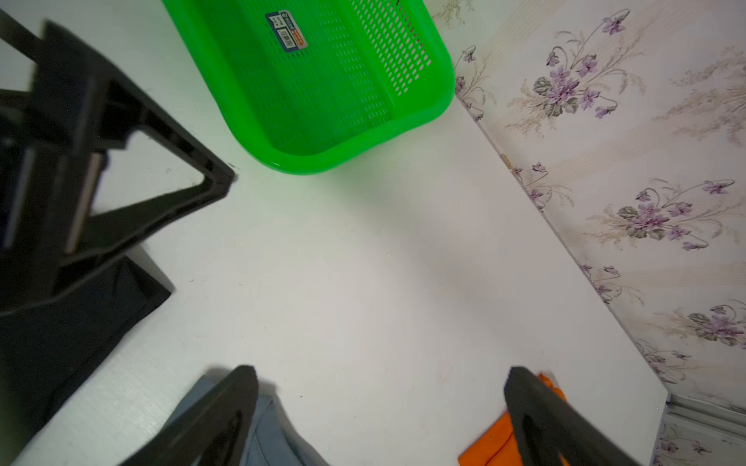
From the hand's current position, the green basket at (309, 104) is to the left.
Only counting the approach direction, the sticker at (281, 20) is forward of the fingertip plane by 37.1 centimeters.
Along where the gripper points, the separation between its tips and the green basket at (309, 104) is 31.8 centimeters.
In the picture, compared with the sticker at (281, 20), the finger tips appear lower.
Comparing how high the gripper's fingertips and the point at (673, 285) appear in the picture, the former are lower.
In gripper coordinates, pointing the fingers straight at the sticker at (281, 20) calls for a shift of 13.2 centimeters to the left and 16.9 centimeters up.
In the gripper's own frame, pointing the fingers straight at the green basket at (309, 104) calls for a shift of 9.1 centimeters to the left and 7.4 centimeters up.
